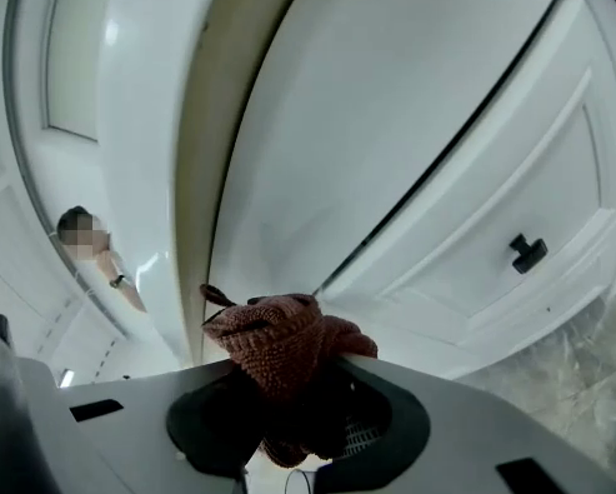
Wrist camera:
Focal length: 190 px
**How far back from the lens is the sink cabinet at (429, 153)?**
0.077 m

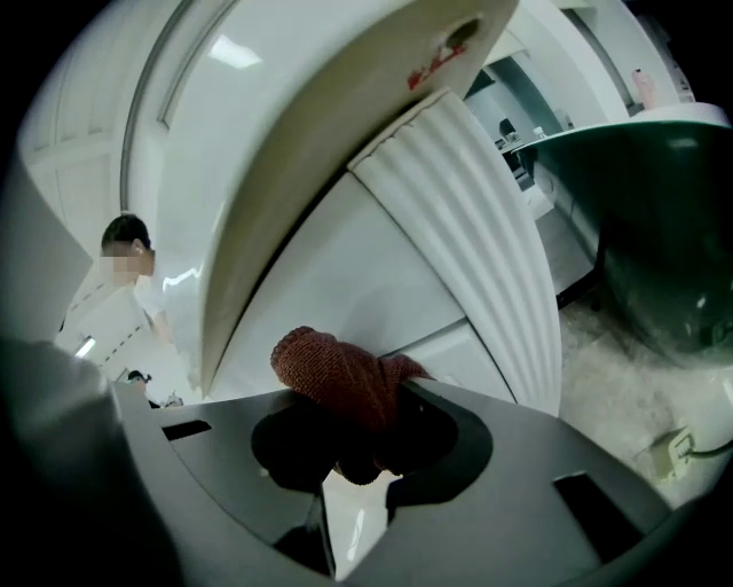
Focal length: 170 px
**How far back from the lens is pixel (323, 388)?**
0.078 m

